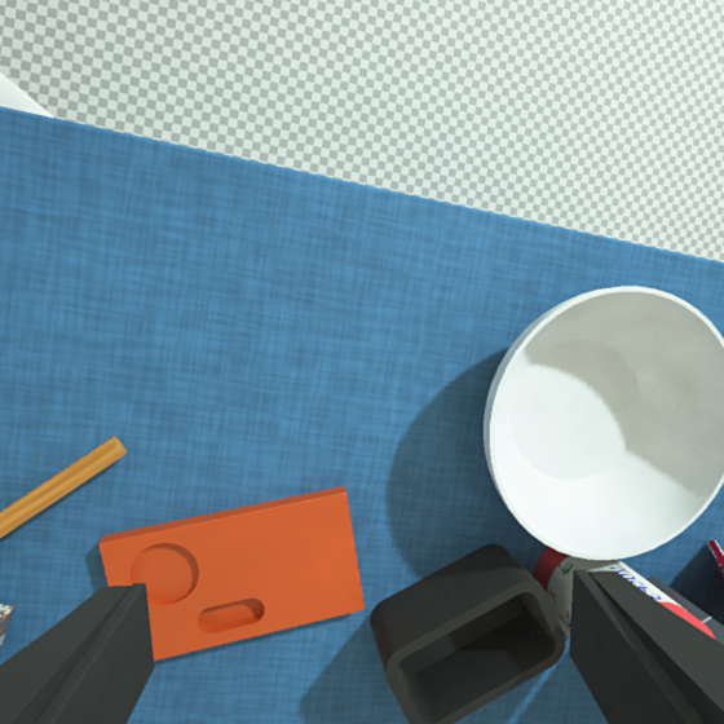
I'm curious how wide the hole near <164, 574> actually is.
31 mm
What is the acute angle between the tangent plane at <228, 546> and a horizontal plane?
0 deg
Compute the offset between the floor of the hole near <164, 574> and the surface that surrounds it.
4 mm
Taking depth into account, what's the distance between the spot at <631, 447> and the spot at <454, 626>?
136 mm
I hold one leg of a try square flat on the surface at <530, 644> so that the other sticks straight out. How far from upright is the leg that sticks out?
90 deg
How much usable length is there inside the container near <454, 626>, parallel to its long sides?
74 mm
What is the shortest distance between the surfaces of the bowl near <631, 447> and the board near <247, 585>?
70 mm
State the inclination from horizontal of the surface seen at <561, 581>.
90 deg
